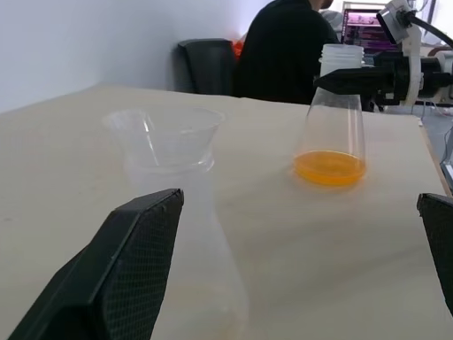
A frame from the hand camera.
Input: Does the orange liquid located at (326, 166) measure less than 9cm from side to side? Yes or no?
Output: Yes.
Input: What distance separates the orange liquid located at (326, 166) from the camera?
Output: 39.6cm.
